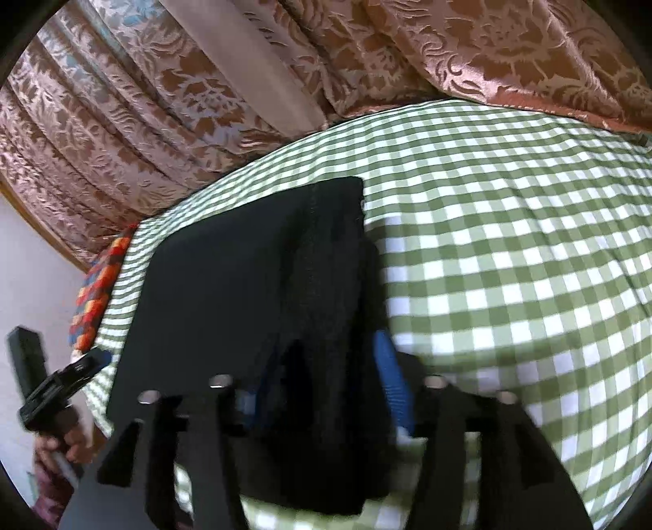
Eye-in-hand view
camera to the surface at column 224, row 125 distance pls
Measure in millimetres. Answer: about 381 mm
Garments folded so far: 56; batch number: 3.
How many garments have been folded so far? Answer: So far, 56 garments have been folded.
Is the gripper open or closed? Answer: It is open.
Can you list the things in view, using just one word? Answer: Fabrics
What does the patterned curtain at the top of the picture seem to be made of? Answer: It seems to be made of a shiny woven fabric.
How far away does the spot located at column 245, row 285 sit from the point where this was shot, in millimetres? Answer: about 165 mm
